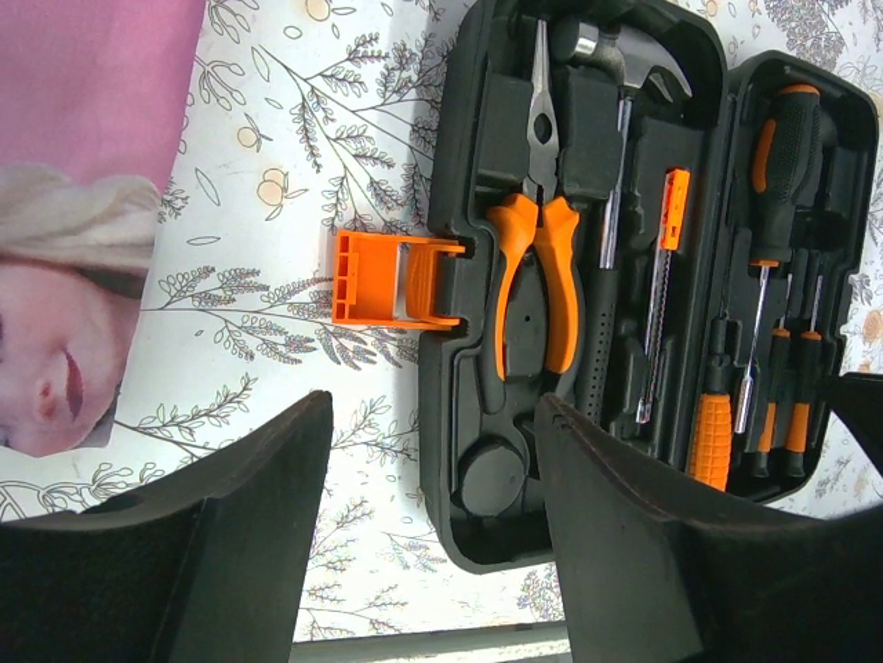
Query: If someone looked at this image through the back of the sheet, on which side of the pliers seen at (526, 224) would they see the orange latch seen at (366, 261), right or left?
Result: right
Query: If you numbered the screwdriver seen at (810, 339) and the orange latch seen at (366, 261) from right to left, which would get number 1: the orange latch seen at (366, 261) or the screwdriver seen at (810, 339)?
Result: the screwdriver
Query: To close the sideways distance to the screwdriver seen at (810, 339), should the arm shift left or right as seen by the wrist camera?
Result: right
